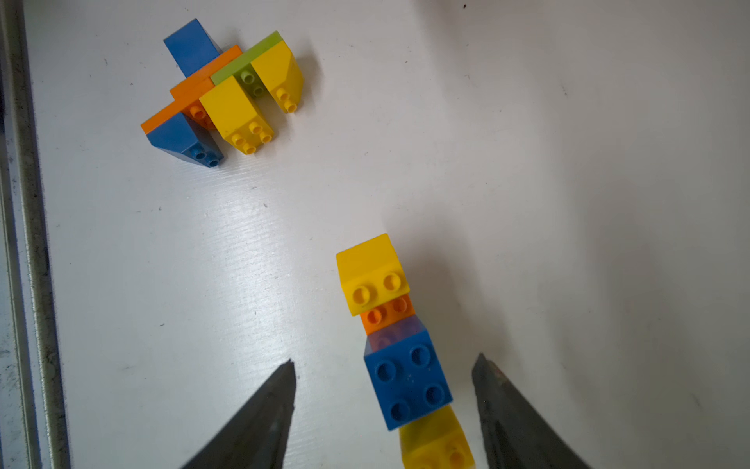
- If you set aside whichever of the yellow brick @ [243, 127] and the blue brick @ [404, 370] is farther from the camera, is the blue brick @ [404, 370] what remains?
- yes
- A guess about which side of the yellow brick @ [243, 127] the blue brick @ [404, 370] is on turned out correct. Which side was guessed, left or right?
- right
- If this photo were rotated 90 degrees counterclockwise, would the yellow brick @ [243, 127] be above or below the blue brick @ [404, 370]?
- below
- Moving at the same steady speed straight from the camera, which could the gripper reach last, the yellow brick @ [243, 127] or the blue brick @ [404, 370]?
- the yellow brick
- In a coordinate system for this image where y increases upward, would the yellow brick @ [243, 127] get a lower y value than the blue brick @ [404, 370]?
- no
